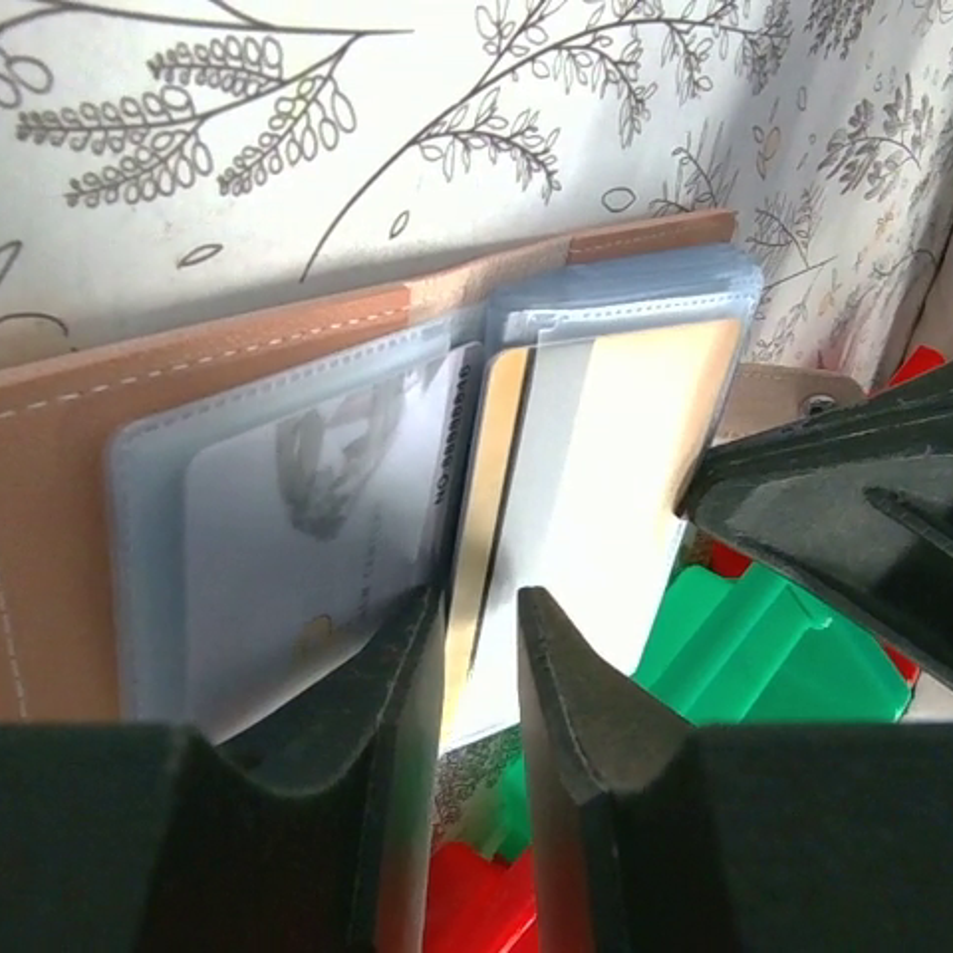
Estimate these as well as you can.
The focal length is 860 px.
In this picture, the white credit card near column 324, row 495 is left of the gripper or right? It's left for the white credit card near column 324, row 495.
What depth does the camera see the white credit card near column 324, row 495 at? I'd estimate 11.9 centimetres.
